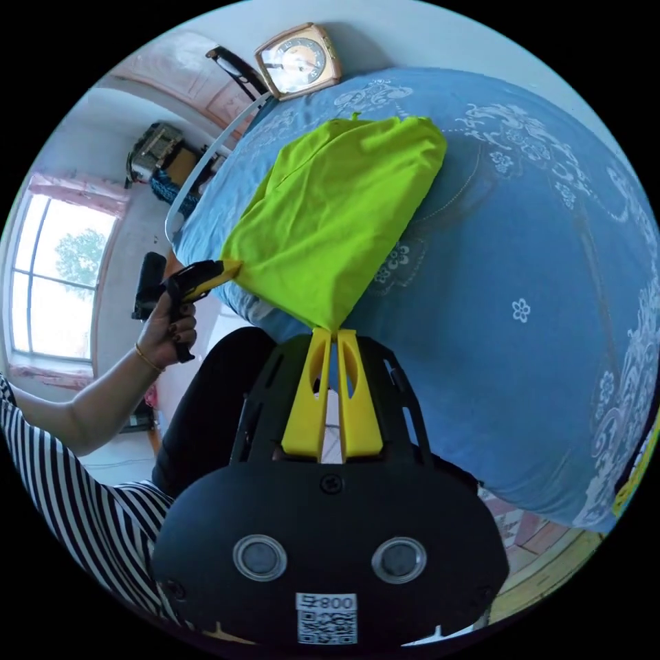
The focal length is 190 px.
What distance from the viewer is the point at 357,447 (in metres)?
0.061

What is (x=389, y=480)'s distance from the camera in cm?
4.5

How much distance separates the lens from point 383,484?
44 mm

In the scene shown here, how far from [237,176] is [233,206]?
181 mm

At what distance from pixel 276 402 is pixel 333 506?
45 millimetres

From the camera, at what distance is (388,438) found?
62 millimetres

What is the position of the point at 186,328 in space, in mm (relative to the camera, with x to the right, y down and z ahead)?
(-219, -10, 240)

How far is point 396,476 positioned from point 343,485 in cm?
1.6

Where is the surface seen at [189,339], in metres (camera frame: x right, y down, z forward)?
(-0.216, 0.007, 0.243)

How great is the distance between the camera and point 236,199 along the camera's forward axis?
0.413 m

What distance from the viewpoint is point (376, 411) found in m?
0.072

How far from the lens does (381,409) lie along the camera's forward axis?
72 millimetres

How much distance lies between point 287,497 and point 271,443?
22 millimetres

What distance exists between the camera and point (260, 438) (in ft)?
0.197

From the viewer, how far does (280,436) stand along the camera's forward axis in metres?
0.062

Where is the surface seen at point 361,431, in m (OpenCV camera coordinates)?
(0.010, 0.035, 0.065)

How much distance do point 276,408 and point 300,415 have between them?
0.034 feet
